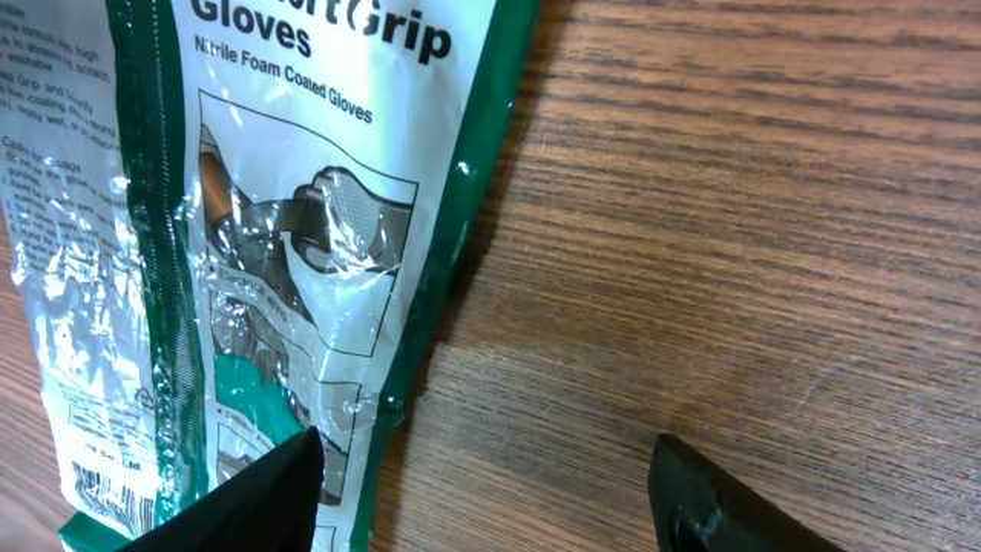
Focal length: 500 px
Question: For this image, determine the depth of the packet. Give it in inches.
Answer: Close to 3.7 inches.

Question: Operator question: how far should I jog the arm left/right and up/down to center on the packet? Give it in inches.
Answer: The move is 1.7 inches left and 2.2 inches up.

